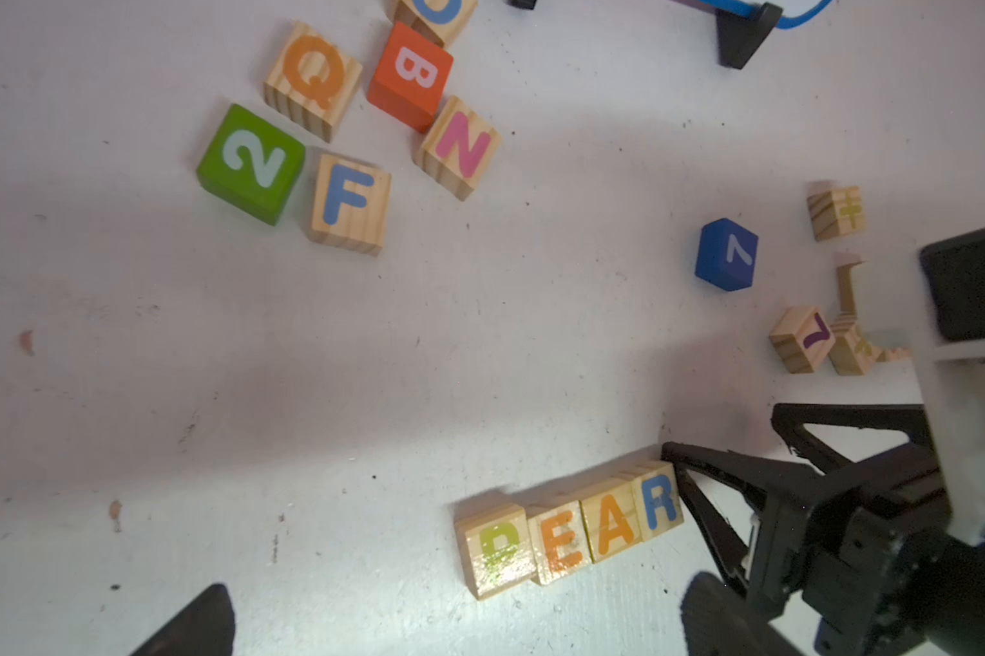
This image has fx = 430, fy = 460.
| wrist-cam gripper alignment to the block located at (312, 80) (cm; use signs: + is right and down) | [-5.2, -10.5] |
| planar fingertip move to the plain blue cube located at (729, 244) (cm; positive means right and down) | [16.5, -3.4] |
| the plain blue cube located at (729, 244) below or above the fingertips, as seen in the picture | above |
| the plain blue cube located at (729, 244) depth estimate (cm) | 24.8 |
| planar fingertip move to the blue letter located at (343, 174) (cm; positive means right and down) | [-4.0, -7.3] |
